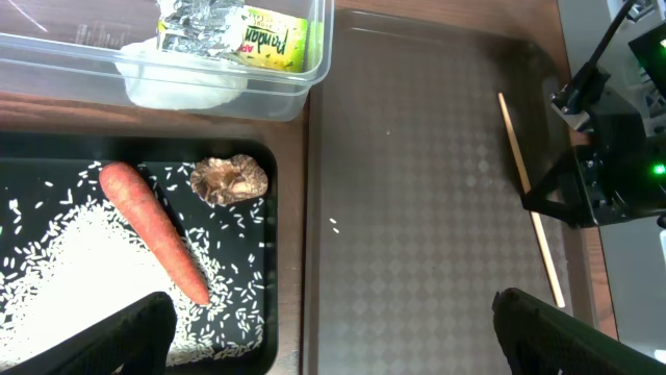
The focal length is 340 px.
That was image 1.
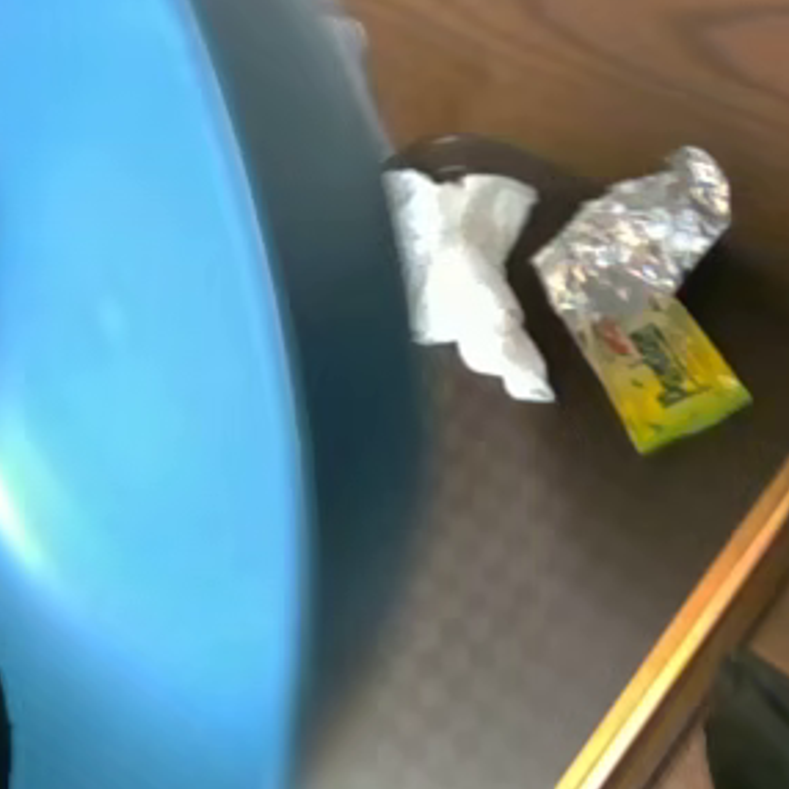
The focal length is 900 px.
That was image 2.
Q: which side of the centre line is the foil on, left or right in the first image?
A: Left
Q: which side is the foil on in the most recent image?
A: Right
